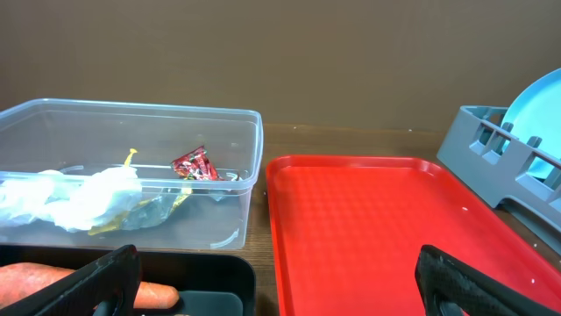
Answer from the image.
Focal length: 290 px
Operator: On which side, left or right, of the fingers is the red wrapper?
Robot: left
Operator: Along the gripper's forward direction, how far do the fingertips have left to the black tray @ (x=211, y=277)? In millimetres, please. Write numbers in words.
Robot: one hundred fifteen millimetres
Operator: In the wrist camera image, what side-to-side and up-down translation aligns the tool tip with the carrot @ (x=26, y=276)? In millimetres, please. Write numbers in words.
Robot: left: two hundred one millimetres / down: one hundred ten millimetres
